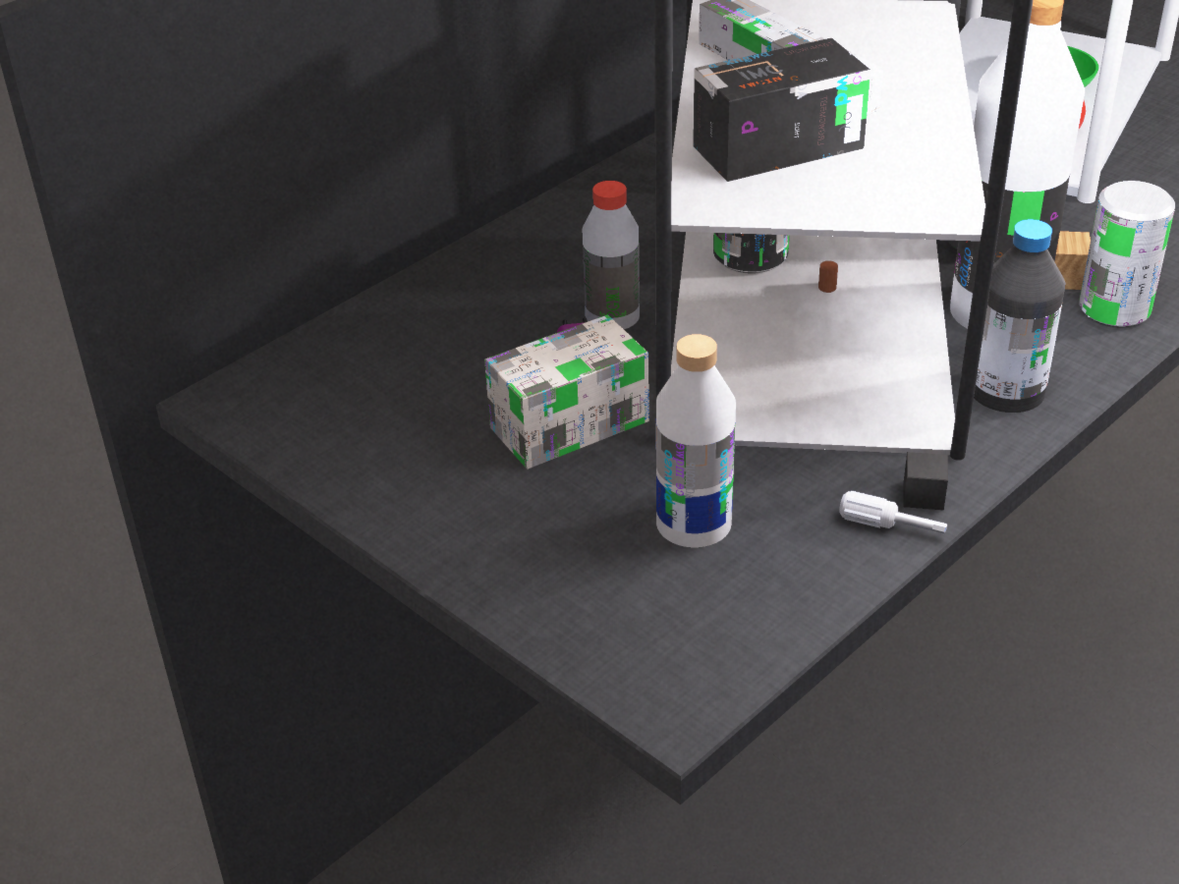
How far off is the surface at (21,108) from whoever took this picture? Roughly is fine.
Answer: I'd estimate 1.4 m.
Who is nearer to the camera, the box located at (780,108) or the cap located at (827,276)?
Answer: The closer one is the box.
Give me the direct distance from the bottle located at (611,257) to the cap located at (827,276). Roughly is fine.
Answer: roughly 0.2 m
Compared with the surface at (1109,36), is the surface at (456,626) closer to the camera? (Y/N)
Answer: Y
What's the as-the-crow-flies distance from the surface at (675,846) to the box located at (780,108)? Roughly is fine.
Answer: Straight line: 1.2 m.
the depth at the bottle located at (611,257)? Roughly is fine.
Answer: Maybe 1.5 m.
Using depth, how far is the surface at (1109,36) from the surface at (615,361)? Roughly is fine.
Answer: Looks like 0.6 m.
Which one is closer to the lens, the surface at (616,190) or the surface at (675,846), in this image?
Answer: The surface at (616,190) is nearer.
